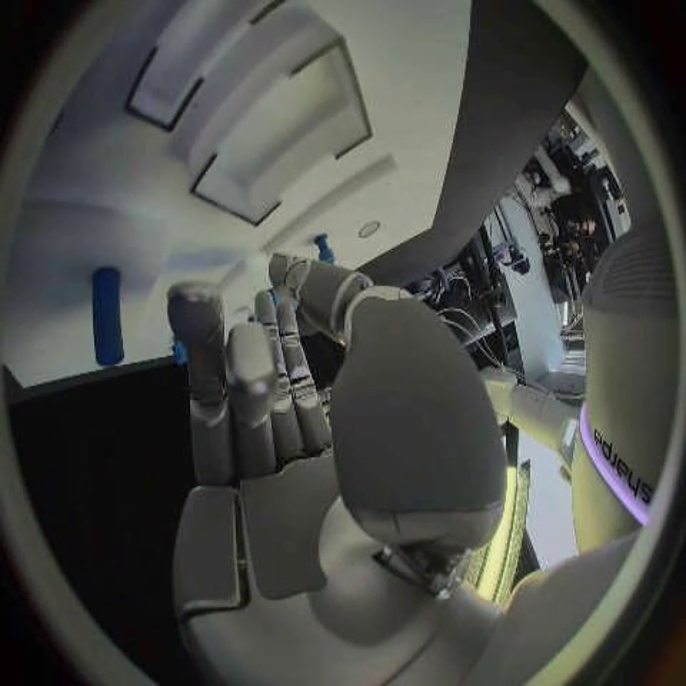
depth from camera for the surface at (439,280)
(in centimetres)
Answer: I'd estimate 121.8 cm.
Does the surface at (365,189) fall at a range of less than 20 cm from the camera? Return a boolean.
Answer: true
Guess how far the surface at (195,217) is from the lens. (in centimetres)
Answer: About 8.0 cm.
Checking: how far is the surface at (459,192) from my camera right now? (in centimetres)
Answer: 17.1 cm or so.
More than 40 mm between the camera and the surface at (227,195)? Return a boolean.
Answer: true
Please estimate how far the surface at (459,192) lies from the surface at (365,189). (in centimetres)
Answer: It comes to 14.2 cm.
